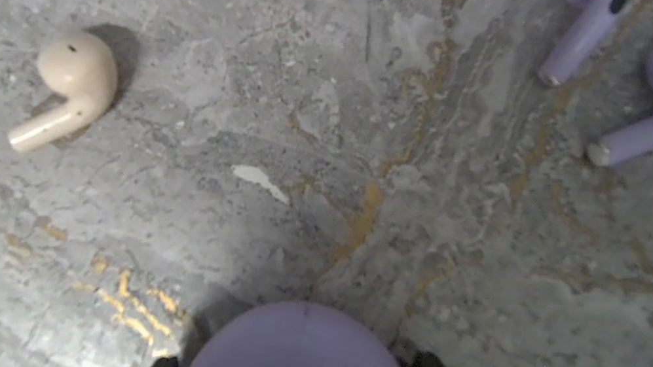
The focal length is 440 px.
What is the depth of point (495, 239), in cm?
10.1
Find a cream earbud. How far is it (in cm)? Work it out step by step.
Position in the image: (75, 82)
Opposite edges: (52, 142), (92, 34)
Size in the image = √((92 - 52)² + (142 - 34)²) = 115 px
Physical size ≈ 2.6 cm
Depth = focal length · physical size / size in the image = 440 · 2.6 / 115 = 9.9 cm
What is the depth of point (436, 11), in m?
0.106
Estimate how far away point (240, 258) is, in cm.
10.3
